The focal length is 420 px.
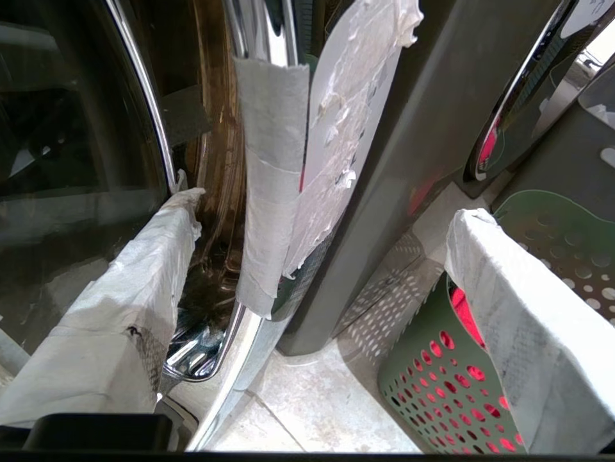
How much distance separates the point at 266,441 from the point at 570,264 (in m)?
0.472

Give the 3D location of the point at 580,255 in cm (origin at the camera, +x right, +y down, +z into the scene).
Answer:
(34.2, 3.0, 54.1)

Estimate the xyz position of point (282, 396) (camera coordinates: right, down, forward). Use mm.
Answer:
(-39, 248, 623)

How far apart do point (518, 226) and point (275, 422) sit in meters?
0.434

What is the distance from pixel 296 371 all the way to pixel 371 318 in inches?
6.46

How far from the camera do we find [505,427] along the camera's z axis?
0.416m

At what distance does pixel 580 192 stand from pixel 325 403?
22.02 inches

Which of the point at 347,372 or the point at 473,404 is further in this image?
the point at 347,372

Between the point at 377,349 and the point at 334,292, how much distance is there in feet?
0.867

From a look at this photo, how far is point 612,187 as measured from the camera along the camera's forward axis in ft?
2.301

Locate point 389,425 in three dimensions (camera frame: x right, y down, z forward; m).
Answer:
(0.122, 0.291, 0.628)

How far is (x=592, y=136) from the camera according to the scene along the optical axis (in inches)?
26.77

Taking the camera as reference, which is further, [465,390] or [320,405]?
[320,405]

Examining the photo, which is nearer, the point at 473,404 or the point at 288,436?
the point at 473,404

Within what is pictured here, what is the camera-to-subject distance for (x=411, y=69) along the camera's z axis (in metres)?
0.240

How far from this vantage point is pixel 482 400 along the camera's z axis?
0.421 metres

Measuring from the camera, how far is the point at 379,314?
73.4 centimetres

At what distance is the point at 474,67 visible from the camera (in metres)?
0.272

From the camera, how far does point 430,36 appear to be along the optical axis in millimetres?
223

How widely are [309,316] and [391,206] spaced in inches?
7.20

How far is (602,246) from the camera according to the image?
0.521 metres
